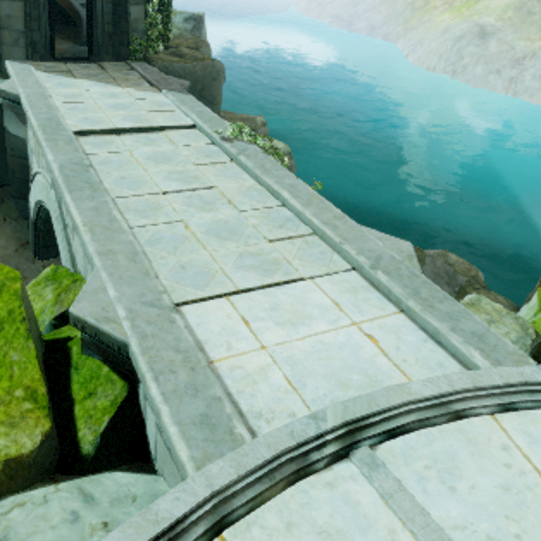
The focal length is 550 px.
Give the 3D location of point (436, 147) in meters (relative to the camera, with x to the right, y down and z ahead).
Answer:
(11.93, -9.09, 39.78)

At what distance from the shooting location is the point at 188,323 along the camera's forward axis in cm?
667

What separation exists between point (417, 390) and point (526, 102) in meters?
40.8

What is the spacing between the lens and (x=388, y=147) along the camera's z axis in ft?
137

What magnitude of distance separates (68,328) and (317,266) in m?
3.68

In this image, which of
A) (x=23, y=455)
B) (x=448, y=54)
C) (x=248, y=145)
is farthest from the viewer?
(x=448, y=54)

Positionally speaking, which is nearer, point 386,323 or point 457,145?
point 386,323

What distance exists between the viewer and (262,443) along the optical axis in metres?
5.05

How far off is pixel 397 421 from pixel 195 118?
8.88m

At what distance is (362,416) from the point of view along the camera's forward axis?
5.49 m

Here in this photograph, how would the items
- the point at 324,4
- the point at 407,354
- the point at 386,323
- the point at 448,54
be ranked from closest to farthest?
the point at 407,354, the point at 386,323, the point at 448,54, the point at 324,4

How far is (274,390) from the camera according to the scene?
598 cm

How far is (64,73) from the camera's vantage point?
1472 cm

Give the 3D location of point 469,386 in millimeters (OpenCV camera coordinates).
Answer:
(2037, 1154, 6039)

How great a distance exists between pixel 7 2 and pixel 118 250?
36.6ft

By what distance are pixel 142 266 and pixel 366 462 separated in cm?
359

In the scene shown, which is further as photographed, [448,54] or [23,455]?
[448,54]

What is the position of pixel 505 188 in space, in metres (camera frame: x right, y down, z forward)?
(14.76, -5.37, 35.38)

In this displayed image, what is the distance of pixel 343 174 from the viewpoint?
41022mm

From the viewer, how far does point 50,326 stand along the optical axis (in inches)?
315

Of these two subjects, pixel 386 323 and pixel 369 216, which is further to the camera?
pixel 369 216

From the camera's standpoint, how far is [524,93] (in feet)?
134

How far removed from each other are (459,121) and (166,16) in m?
28.9
